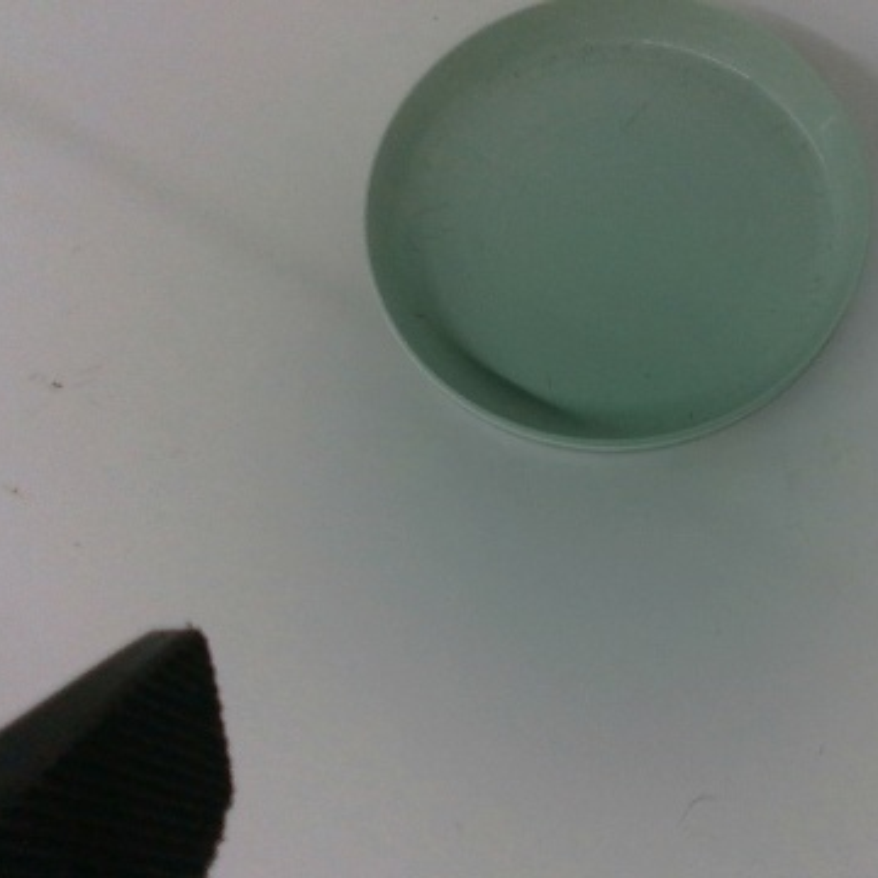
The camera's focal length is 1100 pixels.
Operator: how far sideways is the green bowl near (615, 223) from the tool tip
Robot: left by 0.006 m
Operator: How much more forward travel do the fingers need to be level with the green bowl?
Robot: 0.329 m
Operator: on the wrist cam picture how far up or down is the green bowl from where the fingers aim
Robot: up by 0.005 m
